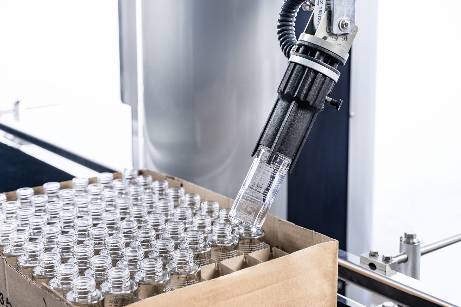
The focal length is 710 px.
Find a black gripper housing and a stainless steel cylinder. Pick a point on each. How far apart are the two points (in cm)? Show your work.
Black gripper housing: pixel (298, 102), depth ~ 80.3 cm
Stainless steel cylinder: pixel (412, 254), depth ~ 99.4 cm
Gap across the image ~ 26.9 cm
Depth gap = 99.4 - 80.3 = 19.1 cm
Total distance = sqrt(gap across the image**2 + depth gap**2) = sqrt(26.9**2 + 19.1**2) = 33.0 cm
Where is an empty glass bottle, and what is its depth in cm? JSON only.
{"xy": [222, 242], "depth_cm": 91.0}
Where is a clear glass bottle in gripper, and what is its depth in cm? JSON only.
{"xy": [259, 189], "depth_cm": 85.6}
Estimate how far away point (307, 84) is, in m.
0.792
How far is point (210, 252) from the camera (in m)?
0.899
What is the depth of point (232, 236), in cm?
92.2
